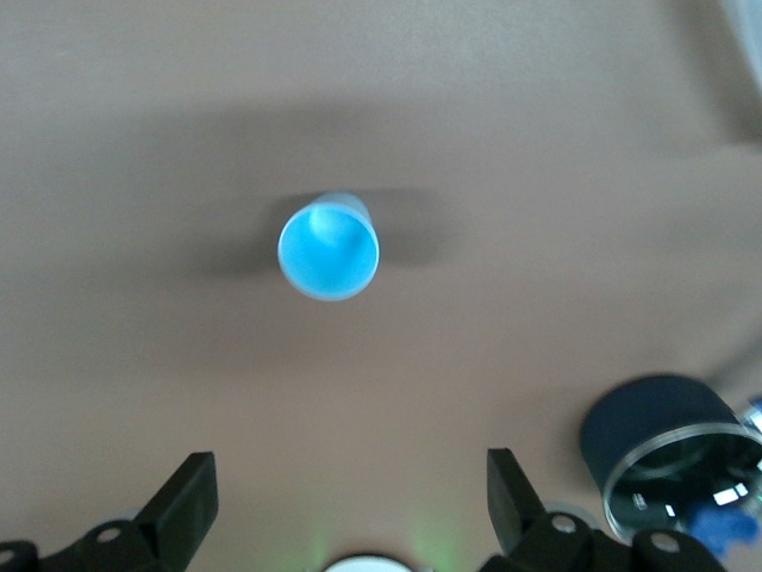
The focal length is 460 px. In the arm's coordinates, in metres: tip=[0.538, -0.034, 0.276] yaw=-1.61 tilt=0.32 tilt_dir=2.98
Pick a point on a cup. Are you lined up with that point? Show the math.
Cup: at (329, 247)
Going straight down, the gripper lands at: (380, 219)
Offset right in the image ~ -0.048 m
Offset up in the image ~ -0.024 m
Image right, in the arm's axes = (cos(yaw), sin(yaw)) = (cos(-1.61), sin(-1.61)) = (-0.039, -0.999)
Image up, in the arm's axes = (-sin(yaw), cos(yaw)) = (0.999, -0.039)
Move = offset right * image right + offset up * image up = -0.048 * (-0.039, -0.999) + (-0.024) * (0.999, -0.039) = (-0.022, 0.049) m
Goal = tip + move = (0.538, -0.034) + (-0.022, 0.049) = (0.516, 0.015) m
Distance to move = sqrt((-0.022)**2 + 0.049**2) = 0.054 m
Lined up (within 0.02 m)? 0.054 >= 0.02, so no
